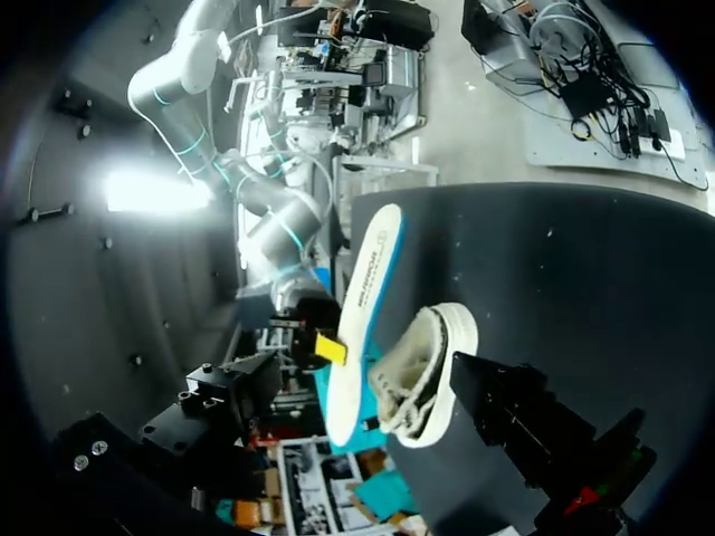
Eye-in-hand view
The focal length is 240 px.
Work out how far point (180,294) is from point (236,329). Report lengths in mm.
1634
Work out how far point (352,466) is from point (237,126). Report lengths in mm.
5922
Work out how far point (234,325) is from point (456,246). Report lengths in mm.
5237
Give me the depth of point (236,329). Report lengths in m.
4.411
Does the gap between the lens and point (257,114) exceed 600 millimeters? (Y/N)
Y
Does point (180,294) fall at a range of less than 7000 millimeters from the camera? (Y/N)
Y
